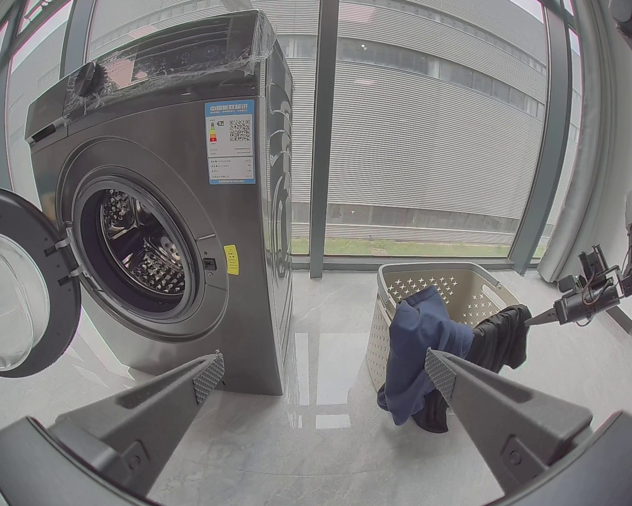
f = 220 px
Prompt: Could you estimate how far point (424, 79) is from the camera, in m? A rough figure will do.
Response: 0.81m

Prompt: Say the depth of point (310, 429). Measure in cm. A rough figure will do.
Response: 50cm

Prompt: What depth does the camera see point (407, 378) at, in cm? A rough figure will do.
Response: 38cm

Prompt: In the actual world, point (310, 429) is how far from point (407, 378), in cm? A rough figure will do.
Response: 33cm

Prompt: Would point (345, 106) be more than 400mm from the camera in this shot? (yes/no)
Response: yes

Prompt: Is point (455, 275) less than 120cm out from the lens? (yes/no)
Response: yes

